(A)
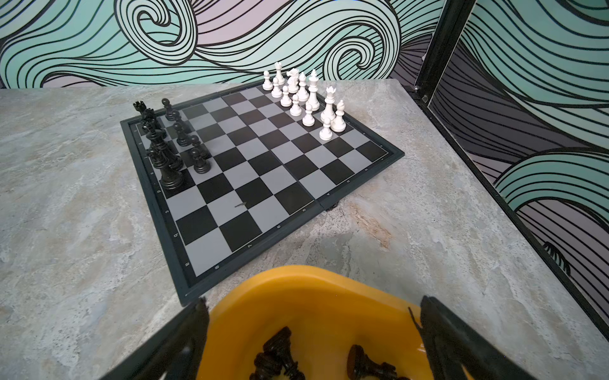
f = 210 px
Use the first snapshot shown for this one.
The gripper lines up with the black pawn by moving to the left.
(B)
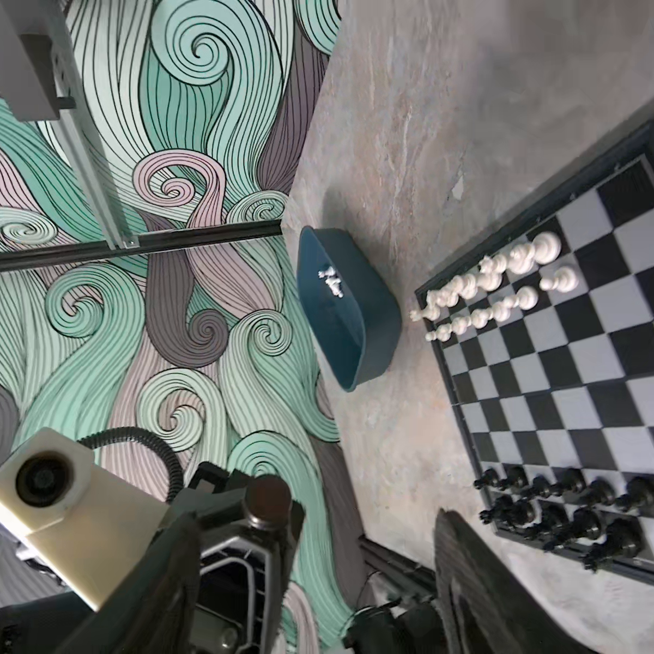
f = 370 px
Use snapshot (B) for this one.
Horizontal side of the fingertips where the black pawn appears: right
